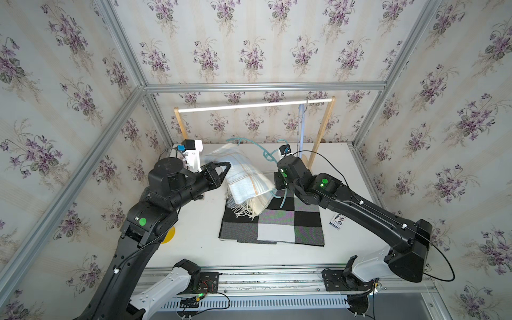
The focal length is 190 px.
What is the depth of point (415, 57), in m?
0.829
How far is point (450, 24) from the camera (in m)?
0.685
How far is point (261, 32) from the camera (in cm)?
81.9
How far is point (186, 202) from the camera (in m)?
0.462
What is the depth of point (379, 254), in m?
0.541
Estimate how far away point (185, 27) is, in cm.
80.1
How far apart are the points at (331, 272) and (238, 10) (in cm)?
109.0
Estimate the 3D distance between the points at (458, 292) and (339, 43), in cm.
103.2
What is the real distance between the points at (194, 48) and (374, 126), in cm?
102.3
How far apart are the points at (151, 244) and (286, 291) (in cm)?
57.9
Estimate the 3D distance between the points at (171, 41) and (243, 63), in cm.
31.8
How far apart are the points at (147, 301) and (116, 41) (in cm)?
93.1
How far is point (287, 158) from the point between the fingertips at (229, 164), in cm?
17.5
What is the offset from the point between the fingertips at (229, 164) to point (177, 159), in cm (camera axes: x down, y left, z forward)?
-1.5, 9.0, -16.0
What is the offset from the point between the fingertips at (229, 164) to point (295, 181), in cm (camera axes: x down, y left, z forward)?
4.6, -19.0, -4.0
